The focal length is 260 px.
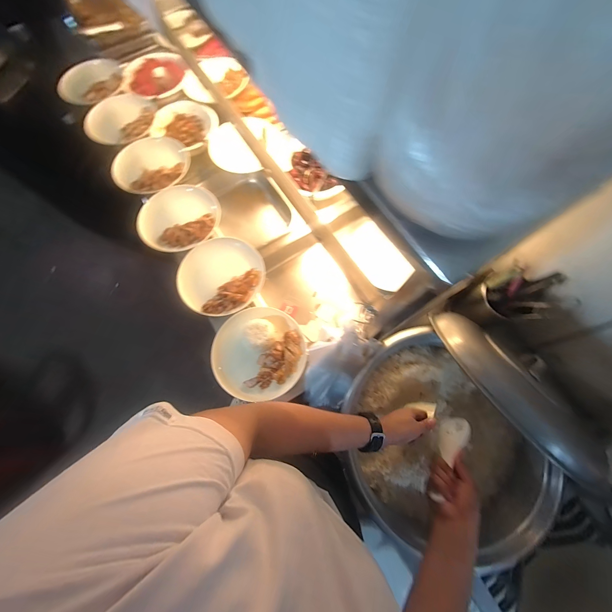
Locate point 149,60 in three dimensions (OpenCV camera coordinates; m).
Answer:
(-0.598, -0.939, 1.007)

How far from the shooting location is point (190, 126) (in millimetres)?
936

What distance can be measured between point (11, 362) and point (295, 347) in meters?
1.652

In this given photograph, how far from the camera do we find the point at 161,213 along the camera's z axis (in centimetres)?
76.9

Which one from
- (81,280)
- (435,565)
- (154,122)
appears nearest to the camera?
(435,565)

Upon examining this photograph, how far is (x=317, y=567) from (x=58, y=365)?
1882mm

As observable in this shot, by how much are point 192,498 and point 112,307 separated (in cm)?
188.5

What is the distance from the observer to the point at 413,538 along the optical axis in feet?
1.676

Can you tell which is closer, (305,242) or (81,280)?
(305,242)

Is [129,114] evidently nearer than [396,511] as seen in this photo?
No

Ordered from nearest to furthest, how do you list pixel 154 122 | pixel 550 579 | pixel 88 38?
1. pixel 550 579
2. pixel 154 122
3. pixel 88 38

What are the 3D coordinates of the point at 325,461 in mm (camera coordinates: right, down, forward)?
(35, 285, 481)

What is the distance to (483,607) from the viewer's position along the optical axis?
49.7 centimetres

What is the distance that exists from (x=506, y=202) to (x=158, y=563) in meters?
0.272

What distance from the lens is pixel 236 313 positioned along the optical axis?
666mm

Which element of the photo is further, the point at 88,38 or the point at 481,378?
the point at 88,38

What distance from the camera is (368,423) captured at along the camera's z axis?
0.426 m

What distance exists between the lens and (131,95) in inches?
37.08

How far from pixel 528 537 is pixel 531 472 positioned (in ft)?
0.406

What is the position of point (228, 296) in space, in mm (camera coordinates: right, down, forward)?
(-197, -25, 670)

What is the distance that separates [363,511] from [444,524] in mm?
137

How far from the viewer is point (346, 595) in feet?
0.753

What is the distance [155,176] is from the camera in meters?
0.800
